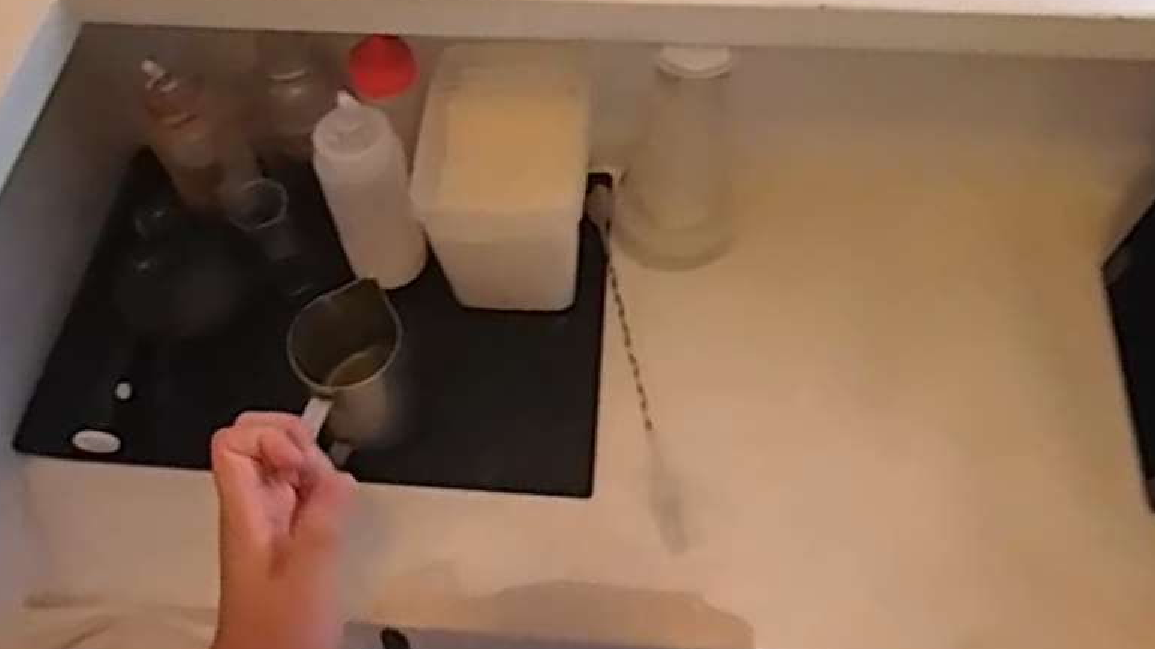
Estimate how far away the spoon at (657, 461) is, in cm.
77.2
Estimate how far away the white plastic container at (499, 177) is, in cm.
76.9
